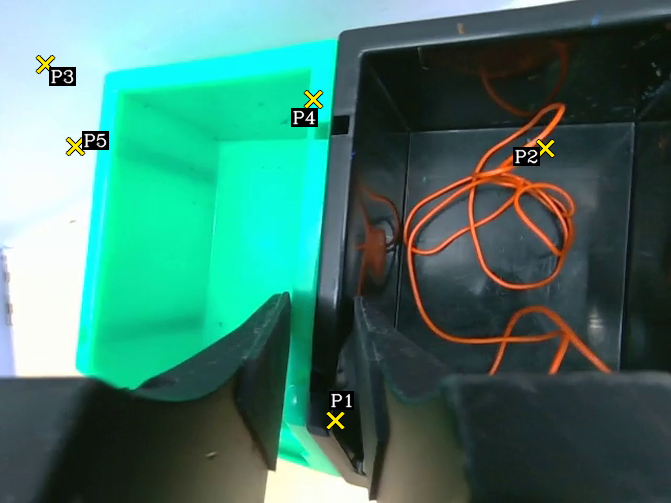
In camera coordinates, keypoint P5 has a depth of 0.319 meters.
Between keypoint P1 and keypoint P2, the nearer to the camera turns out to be keypoint P1.
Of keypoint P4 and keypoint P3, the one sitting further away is keypoint P3.
